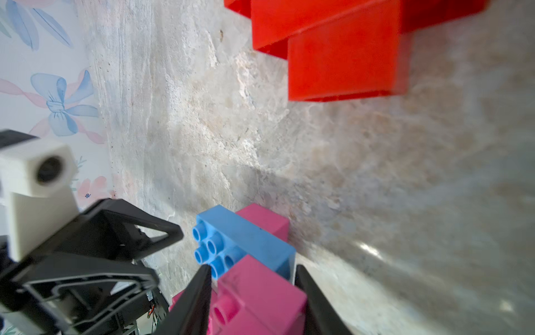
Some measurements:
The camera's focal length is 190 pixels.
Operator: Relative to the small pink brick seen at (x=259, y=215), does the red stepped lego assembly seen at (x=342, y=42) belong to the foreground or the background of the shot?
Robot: The foreground.
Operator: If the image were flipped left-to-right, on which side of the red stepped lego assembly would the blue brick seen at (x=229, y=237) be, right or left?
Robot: Right.
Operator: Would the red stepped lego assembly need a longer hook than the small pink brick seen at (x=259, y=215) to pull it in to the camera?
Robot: No.
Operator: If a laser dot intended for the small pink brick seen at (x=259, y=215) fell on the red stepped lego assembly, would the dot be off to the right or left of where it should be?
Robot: Right.
